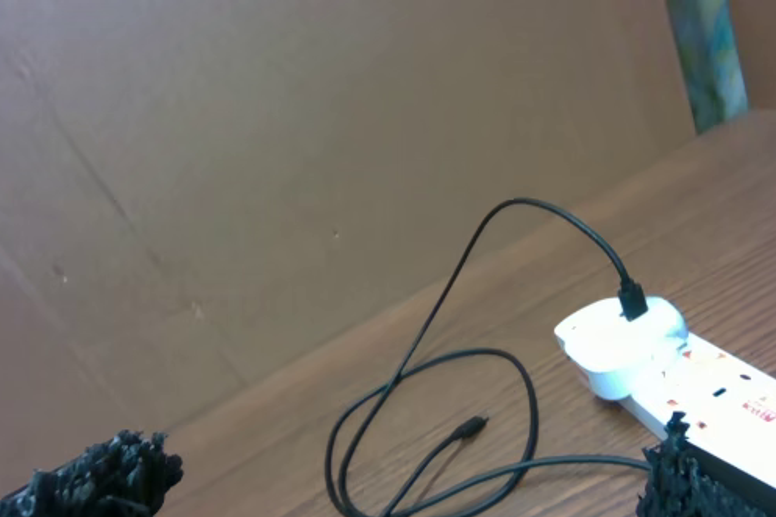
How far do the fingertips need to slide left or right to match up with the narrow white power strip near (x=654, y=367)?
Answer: 14.5cm to the right to line up with the narrow white power strip near (x=654, y=367).
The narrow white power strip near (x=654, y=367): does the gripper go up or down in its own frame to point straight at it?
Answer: In gripper coordinates, pointing straight at the narrow white power strip near (x=654, y=367) requires the gripper to move down.
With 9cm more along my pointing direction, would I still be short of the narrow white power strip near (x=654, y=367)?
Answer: yes
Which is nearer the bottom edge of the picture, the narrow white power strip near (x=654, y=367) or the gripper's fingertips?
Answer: The gripper's fingertips are closer to the bottom edge than the narrow white power strip near (x=654, y=367).
